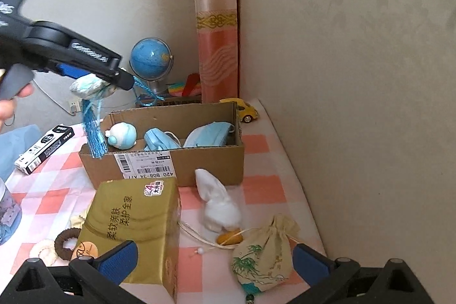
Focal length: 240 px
Of the gold tissue pack and the globe, nearest the camera position is the gold tissue pack.
The z-distance from the camera to the beige drawstring pouch is 23 centimeters.
A straight line from the yellow toy car near (245, 110) to the black-and-white carton near (45, 147) would be 44 centimeters long.
Looking at the yellow toy car and the round blue toy, the camera sits closer to the round blue toy.
